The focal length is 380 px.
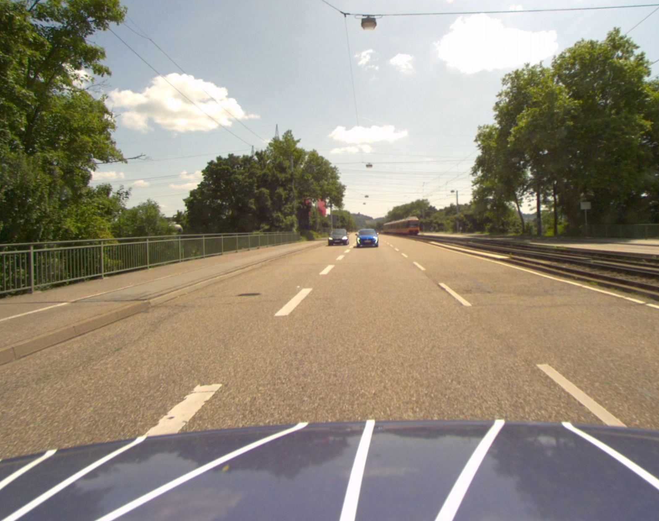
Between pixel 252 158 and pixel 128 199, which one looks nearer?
pixel 128 199

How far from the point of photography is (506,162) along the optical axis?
39.0 meters

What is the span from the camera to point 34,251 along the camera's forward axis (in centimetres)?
1103

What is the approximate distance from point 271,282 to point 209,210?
36.9m

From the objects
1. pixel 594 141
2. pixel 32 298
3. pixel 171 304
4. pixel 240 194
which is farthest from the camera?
pixel 240 194

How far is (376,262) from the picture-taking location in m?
18.0

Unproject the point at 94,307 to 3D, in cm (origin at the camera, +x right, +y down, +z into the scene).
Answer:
(-490, 95, 880)

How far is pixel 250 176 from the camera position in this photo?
45140mm

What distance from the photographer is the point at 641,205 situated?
41.5 metres

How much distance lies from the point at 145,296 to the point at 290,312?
4190 mm

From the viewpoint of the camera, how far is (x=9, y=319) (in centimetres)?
809

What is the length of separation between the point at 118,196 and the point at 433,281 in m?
19.4

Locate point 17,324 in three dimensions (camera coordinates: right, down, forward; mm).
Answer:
(-5463, 1098, 7577)

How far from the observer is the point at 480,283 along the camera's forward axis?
35.0 feet

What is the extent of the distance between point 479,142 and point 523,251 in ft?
96.5

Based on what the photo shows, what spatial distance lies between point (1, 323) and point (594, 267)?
16.8 meters

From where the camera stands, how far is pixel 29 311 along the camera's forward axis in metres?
8.73

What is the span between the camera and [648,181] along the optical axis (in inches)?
1184

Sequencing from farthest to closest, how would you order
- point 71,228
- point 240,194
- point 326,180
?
1. point 326,180
2. point 240,194
3. point 71,228

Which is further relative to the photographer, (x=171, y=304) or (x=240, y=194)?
(x=240, y=194)

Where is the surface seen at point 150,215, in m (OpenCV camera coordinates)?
(-7.96, -2.07, 18.20)

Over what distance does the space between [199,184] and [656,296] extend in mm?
46034

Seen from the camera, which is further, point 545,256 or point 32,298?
point 545,256
